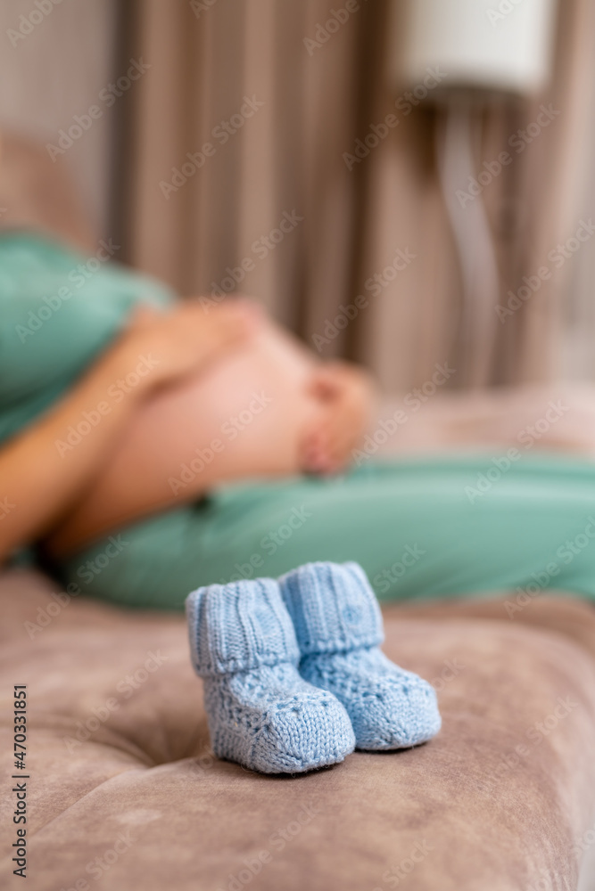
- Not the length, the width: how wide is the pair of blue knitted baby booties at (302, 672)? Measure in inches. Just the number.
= 4.7
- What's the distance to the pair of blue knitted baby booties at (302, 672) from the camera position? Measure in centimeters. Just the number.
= 59.4
